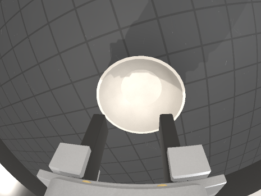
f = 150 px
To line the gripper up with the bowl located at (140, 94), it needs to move 0.4 cm right.
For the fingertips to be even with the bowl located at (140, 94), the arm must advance 7.6 cm.
